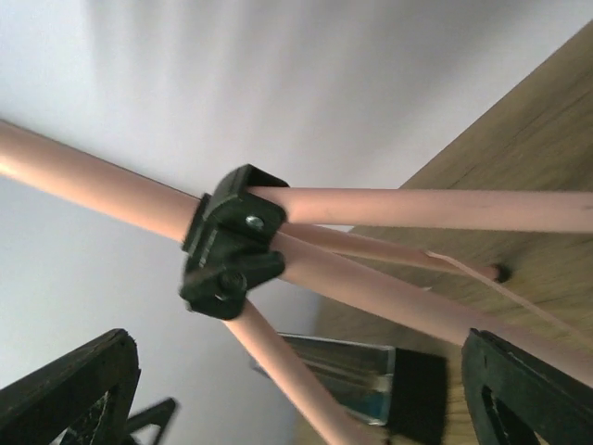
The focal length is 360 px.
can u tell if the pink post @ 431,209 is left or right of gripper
My answer: right.

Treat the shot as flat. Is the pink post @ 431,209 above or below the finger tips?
The pink post @ 431,209 appears above the finger tips in the shot.

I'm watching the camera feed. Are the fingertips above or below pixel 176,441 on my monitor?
In the picture, the fingertips are above pixel 176,441.

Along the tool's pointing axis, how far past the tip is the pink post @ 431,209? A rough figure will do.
Around 4 cm forward.

